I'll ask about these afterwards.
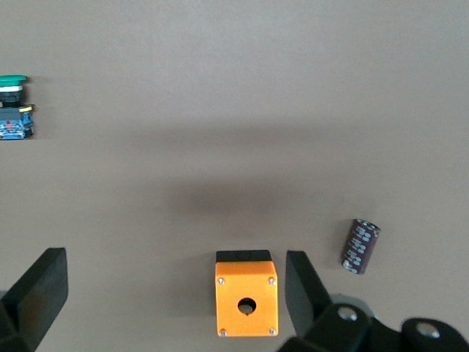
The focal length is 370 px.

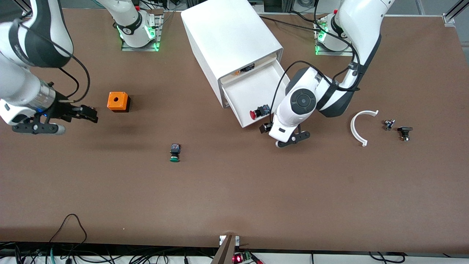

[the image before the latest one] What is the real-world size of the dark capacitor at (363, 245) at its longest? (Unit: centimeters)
6.8
